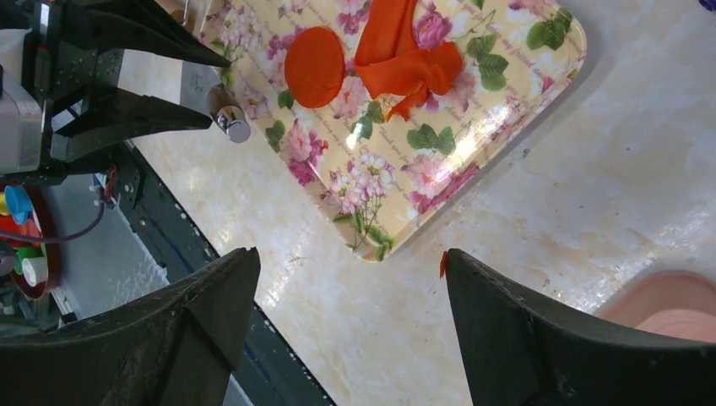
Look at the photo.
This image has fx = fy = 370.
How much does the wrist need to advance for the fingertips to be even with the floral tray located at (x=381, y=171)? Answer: 0.125 m.
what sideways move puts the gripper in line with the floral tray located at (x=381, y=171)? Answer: Right: 0.022 m.
